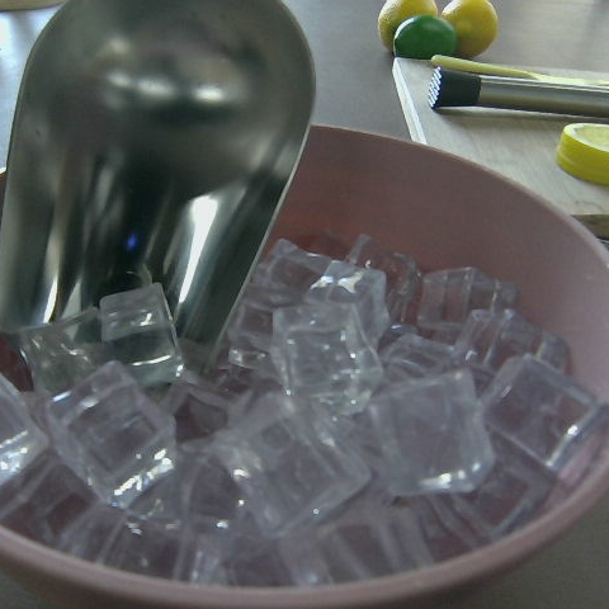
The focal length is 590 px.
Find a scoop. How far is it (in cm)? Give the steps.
Location: (163, 113)
Edges: (8, 155), (285, 187)
Apparent span = √((285 − 8)² + (187 − 155)²) = 279 px
Real span ≈ 9.5 cm
Depth = focal length × real span / apparent span = 590 × 9.5 / 279 = 20.1 cm
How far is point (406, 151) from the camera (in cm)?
22.8
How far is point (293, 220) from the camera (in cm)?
25.8
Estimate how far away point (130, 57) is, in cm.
20.6
